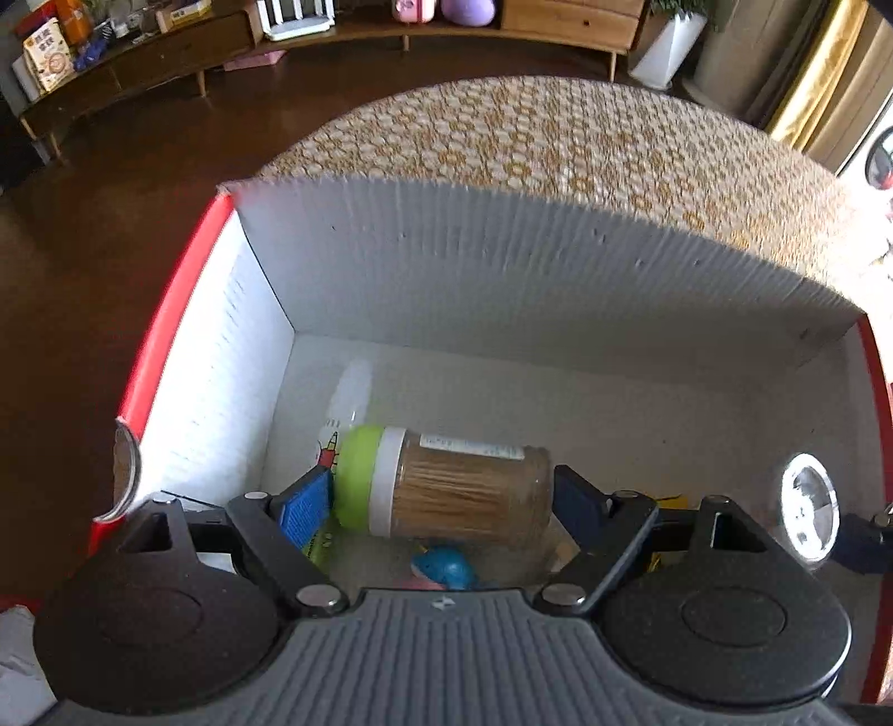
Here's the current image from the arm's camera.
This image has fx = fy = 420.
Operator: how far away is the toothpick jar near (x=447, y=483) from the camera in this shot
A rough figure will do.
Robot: ~12 centimeters.
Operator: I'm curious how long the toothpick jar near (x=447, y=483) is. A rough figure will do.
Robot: ~7 centimeters.
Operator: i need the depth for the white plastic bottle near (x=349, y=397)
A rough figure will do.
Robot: ~21 centimeters.
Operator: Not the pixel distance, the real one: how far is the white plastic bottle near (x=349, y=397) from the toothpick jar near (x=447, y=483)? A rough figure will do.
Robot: ~10 centimeters.
